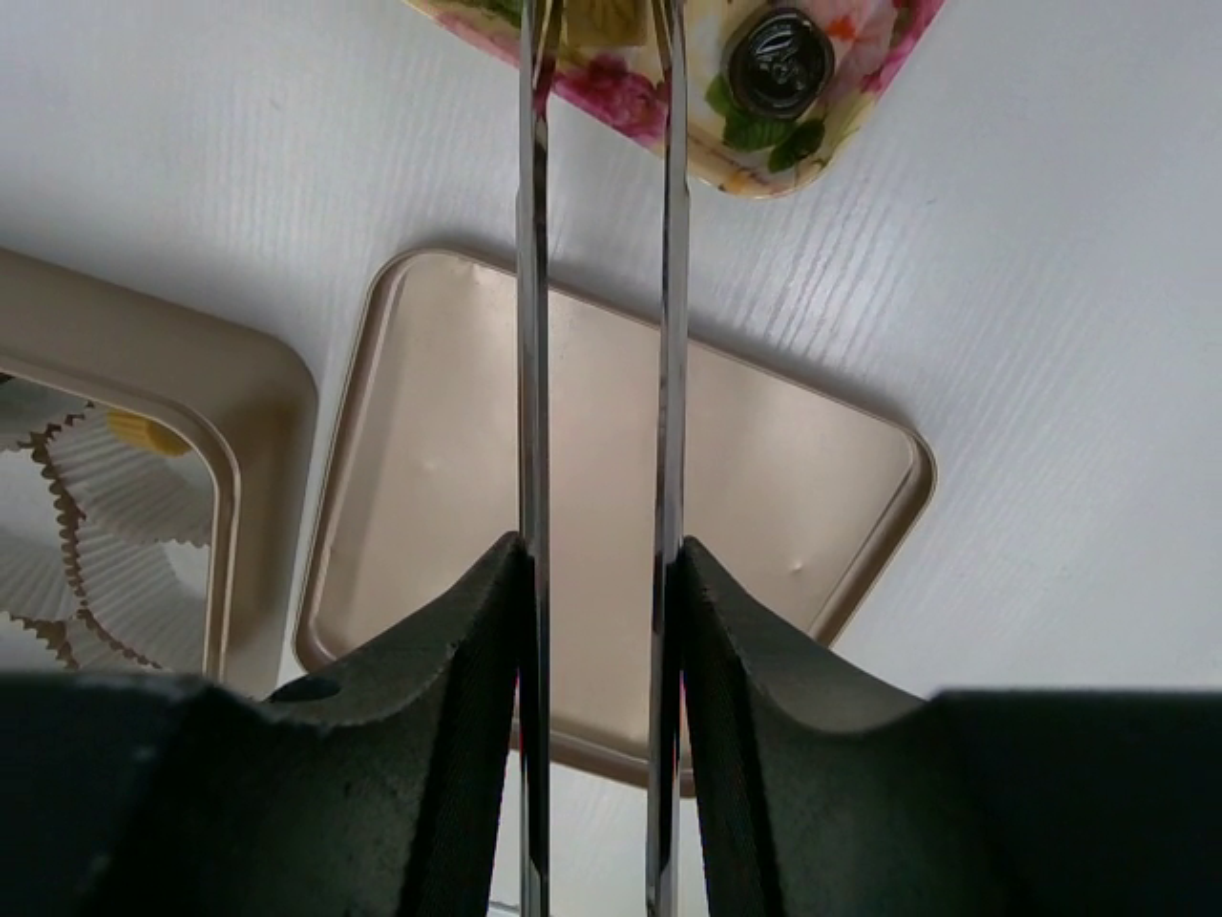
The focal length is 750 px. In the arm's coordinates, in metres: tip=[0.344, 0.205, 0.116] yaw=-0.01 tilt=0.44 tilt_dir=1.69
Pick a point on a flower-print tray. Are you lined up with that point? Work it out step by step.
Flower-print tray: pixel (749, 153)
Where the gripper would land: (624, 383)
Error right in the image ≈ 0.032 m
Error up in the image ≈ 0.069 m
Image right, in the arm's axes = (cos(yaw), sin(yaw)) = (cos(-0.01), sin(-0.01)) = (1.000, -0.010)
Image up, in the arm's axes = (-sin(yaw), cos(yaw)) = (0.010, 1.000)
Move = error right × image right + error up × image up = 0.032 × (1.000, -0.010) + 0.069 × (0.010, 1.000) = (0.033, 0.069) m
New position = tip + move = (0.344, 0.205) + (0.033, 0.069) = (0.377, 0.274) m
Distance to move = √(0.033² + 0.069²) = 0.076 m
Lined up (within 0.02 m)? 0.076 ≥ 0.02, so no
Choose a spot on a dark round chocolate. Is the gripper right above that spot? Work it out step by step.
Dark round chocolate: pixel (783, 58)
Where the gripper would land: (624, 383)
Error right in the image ≈ 0.038 m
Error up in the image ≈ 0.091 m
Image right, in the arm's axes = (cos(yaw), sin(yaw)) = (cos(-0.01), sin(-0.01)) = (1.000, -0.010)
Image up, in the arm's axes = (-sin(yaw), cos(yaw)) = (0.010, 1.000)
Move = error right × image right + error up × image up = 0.038 × (1.000, -0.010) + 0.091 × (0.010, 1.000) = (0.039, 0.091) m
New position = tip + move = (0.344, 0.205) + (0.039, 0.091) = (0.383, 0.296) m
Distance to move = √(0.039² + 0.091²) = 0.099 m
Lined up (within 0.02 m)? 0.099 ≥ 0.02, so no
